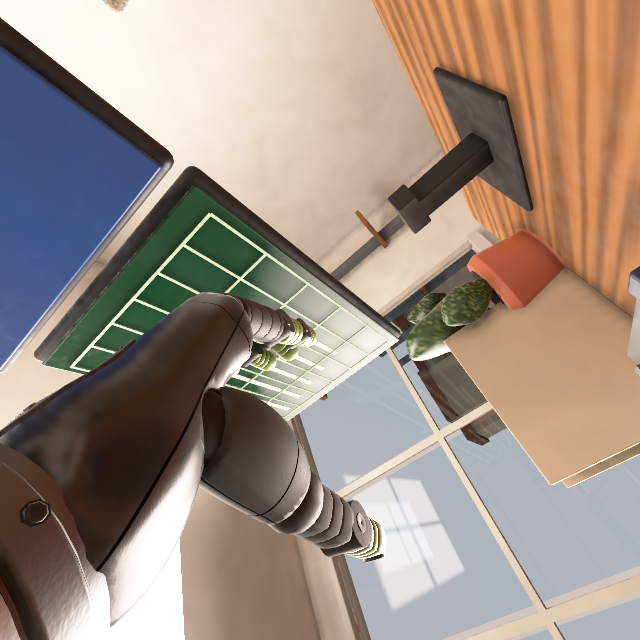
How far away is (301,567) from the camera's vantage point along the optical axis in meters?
2.594

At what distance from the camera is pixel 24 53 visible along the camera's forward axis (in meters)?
0.396

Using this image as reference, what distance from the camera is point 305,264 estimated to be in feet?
2.631

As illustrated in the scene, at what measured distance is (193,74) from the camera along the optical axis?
2.294 m

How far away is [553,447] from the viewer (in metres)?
0.747

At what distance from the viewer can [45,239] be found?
20.98 inches

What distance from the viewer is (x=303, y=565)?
2614 millimetres

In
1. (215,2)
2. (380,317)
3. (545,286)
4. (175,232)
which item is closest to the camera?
(175,232)

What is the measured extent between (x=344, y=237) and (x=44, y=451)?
12.419 feet

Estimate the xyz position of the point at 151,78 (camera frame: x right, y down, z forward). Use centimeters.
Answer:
(-112.2, -160.8, 223.9)

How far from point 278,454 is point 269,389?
104.4cm

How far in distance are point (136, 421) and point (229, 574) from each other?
8.732 feet

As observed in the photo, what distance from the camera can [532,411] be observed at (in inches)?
31.31

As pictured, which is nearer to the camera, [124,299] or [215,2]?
[124,299]

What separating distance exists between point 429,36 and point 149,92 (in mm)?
2362

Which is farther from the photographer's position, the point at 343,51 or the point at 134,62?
the point at 343,51

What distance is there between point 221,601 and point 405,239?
3.062 meters

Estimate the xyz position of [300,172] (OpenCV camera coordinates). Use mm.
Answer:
(-176, -1328, 3028)

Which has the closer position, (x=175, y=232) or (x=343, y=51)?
(x=175, y=232)

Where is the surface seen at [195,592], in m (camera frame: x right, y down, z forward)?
(-0.712, 1.558, 1.922)

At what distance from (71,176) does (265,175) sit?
268.2 centimetres

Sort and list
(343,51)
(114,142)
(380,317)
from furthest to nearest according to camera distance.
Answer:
(343,51), (380,317), (114,142)

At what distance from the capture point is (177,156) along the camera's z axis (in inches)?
103.07
